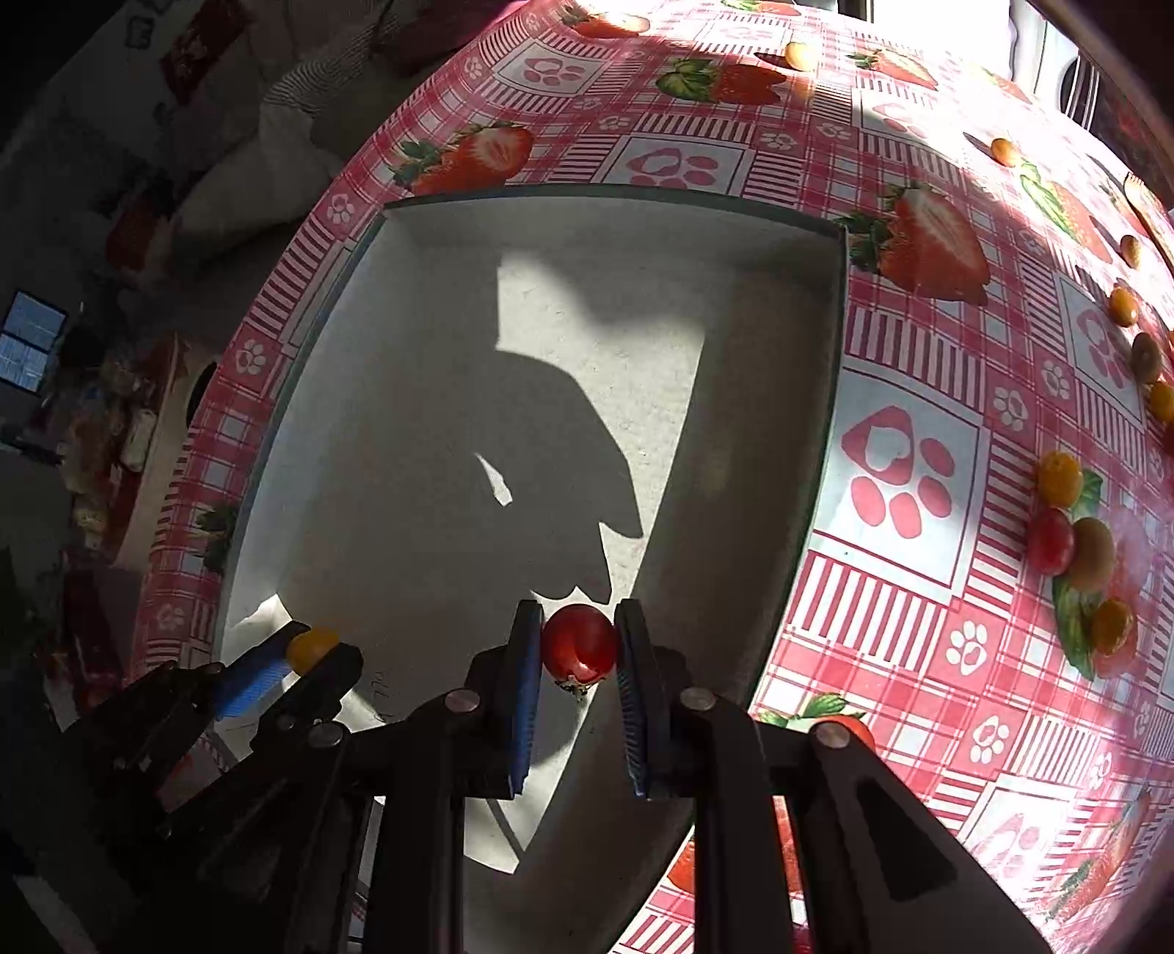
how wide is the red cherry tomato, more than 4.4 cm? nope
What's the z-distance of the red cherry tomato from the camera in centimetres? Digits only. 10.9
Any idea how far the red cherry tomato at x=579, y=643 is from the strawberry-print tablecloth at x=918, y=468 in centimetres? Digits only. 12.7
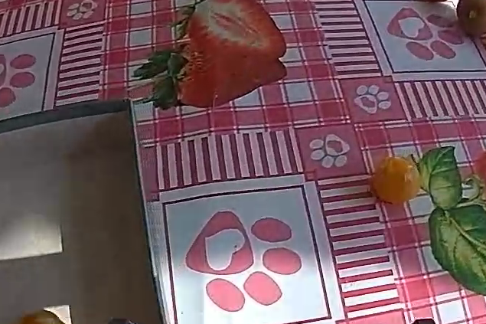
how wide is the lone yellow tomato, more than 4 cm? nope
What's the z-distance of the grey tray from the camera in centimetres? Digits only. 16.8
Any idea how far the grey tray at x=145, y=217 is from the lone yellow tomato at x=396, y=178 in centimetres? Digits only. 10.8
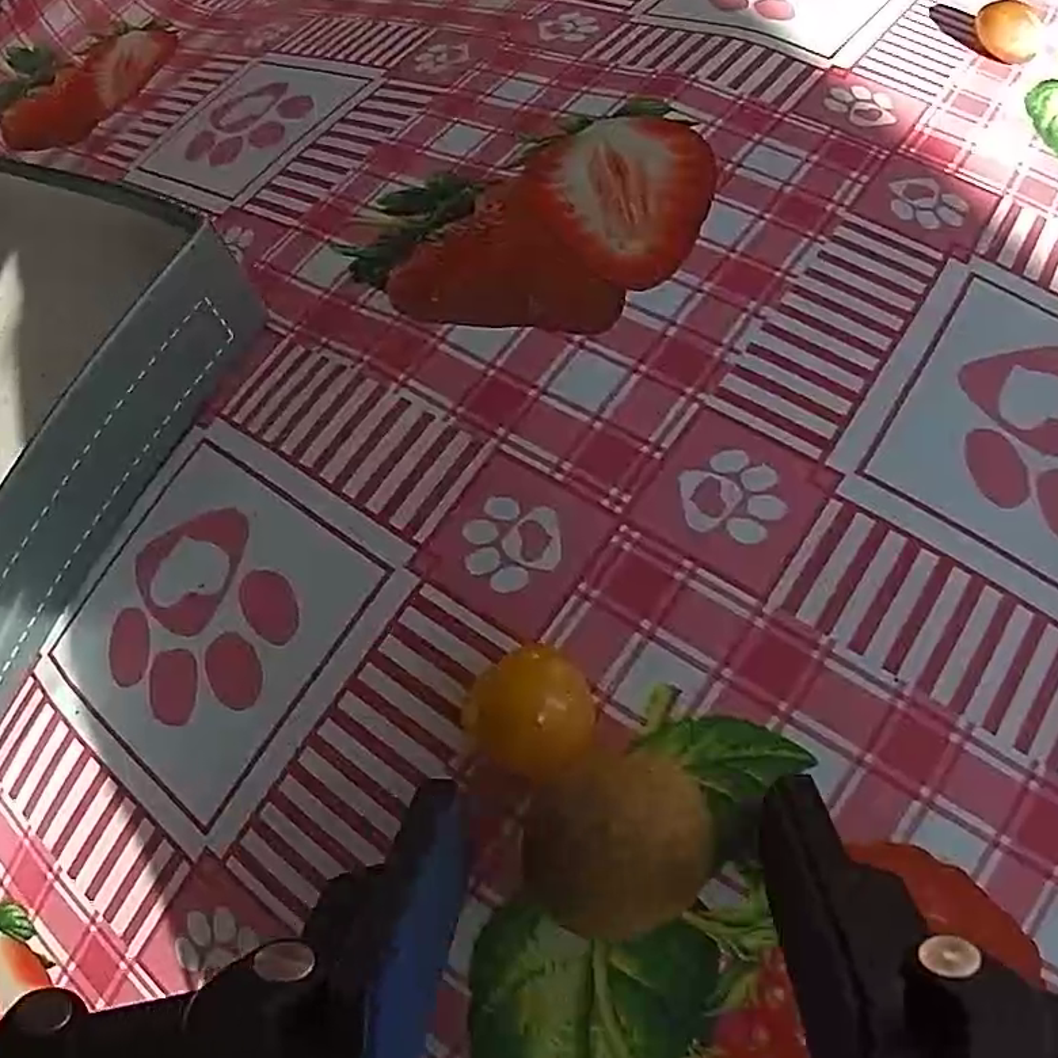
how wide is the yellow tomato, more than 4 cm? nope
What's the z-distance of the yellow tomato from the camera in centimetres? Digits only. 12.2
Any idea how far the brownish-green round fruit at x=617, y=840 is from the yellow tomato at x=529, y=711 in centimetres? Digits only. 2.3
